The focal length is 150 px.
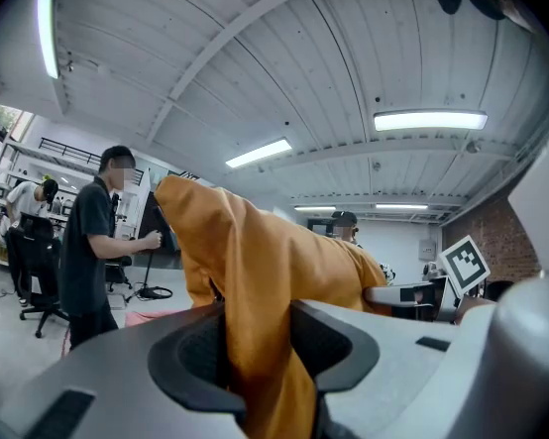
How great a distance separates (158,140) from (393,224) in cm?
687.1

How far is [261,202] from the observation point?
4479mm

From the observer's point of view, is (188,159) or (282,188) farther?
(282,188)

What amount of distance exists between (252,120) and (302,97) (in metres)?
0.77

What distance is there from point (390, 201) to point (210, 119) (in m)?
4.12

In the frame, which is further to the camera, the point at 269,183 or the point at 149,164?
the point at 149,164

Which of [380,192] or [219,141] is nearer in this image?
[219,141]

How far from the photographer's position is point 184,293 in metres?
2.37

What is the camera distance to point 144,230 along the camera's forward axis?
13.574 feet

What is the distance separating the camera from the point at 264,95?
1.47 meters

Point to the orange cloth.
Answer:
(254, 356)

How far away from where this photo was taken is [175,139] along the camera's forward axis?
2309 millimetres

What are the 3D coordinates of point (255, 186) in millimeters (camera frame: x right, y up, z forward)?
(-545, 941, 4205)

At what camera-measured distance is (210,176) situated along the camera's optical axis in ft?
11.42

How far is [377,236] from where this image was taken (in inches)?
180.08

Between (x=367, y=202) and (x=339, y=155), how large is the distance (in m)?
2.05

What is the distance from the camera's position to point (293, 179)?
3520mm

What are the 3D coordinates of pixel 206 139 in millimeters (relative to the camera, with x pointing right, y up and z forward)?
(-1175, 1445, 2339)
